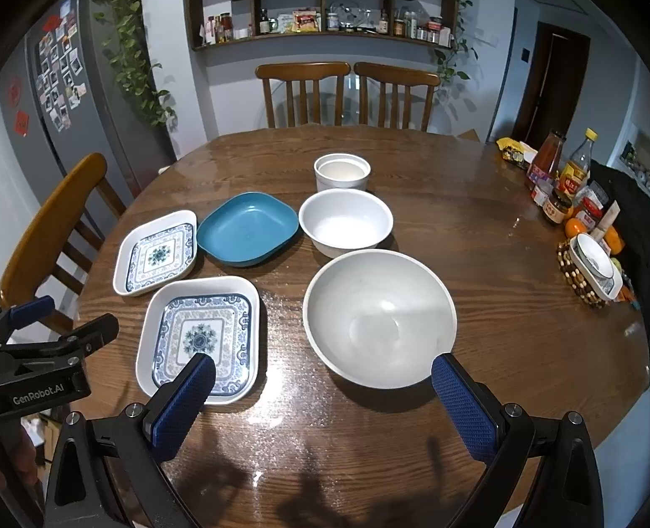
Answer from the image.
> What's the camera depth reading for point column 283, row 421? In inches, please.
8
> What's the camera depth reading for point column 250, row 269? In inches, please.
13
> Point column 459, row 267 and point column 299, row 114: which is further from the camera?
point column 299, row 114
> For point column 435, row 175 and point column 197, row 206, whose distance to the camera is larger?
point column 435, row 175
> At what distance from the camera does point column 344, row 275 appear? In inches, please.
10
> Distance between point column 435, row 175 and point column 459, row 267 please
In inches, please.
10
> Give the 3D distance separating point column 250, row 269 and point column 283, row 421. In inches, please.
7
